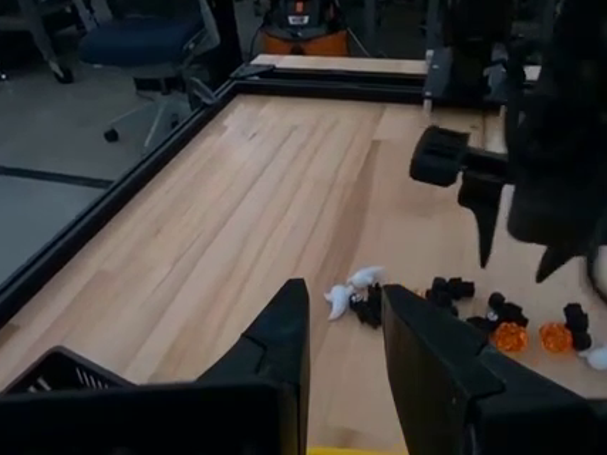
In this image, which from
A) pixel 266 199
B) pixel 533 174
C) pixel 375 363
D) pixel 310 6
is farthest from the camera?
pixel 310 6

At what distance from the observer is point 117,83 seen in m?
3.51

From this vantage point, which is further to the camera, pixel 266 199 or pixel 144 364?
pixel 266 199

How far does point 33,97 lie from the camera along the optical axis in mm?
3438

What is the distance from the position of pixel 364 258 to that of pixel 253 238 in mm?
117

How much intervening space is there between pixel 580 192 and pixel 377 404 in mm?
190

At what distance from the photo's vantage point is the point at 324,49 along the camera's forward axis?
2497 millimetres

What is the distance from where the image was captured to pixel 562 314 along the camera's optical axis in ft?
1.18

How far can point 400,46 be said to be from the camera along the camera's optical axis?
3139mm

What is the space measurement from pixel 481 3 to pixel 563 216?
42.2cm

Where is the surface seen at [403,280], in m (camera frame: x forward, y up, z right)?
(0.407, -0.048, 0.089)

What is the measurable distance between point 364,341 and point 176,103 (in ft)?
8.61

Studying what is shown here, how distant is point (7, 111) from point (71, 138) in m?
0.81

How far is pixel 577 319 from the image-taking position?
13.34 inches

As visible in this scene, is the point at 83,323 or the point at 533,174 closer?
the point at 533,174

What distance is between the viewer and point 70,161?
8.533 feet

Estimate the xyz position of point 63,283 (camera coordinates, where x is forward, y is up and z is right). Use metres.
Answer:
(0.447, -0.053, -0.227)

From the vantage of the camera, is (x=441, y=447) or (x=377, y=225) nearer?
(x=441, y=447)

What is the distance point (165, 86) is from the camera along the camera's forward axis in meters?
2.70

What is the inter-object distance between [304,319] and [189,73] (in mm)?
2741

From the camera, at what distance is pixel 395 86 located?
0.71 m

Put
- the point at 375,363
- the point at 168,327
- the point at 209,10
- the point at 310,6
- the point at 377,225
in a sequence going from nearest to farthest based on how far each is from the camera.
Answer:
the point at 375,363
the point at 168,327
the point at 377,225
the point at 209,10
the point at 310,6

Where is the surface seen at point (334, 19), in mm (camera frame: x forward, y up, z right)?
(2664, 1209, 184)
